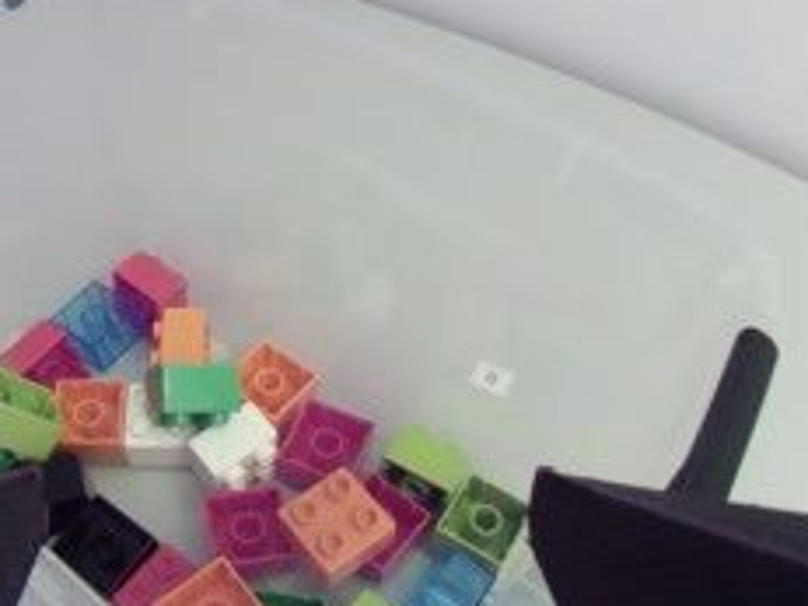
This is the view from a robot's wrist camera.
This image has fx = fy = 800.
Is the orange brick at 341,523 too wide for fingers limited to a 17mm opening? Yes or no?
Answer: yes
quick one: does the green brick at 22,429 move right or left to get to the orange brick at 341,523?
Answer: right
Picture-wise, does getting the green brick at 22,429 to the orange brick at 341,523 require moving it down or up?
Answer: down
